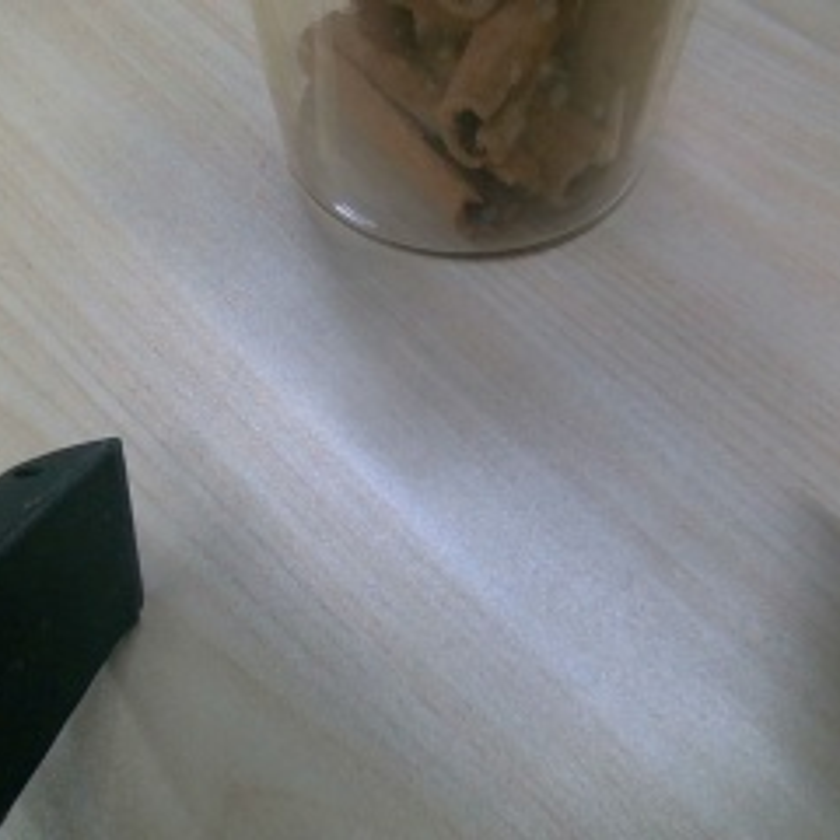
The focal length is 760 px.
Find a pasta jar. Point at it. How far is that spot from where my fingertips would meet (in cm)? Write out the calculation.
Where the fingertips would meet: pixel (496, 463), depth: about 11.2 cm
Pasta jar: pixel (467, 106), depth: about 9.8 cm
Ahead = object depth - fingertip depth = 9.8 - 11.2 = -1.4 cm
Right of the fingertips: about -0.5 cm
Down from the fingertips: about -4.7 cm
Distance = sqrt(ahead^2 + right^2 + down^2) = sqrt((-1.4)^2 + (-0.5)^2 + (-4.7)^2) = 4.9 cm
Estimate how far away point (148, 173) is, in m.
0.129
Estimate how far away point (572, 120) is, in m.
0.103
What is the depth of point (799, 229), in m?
0.124
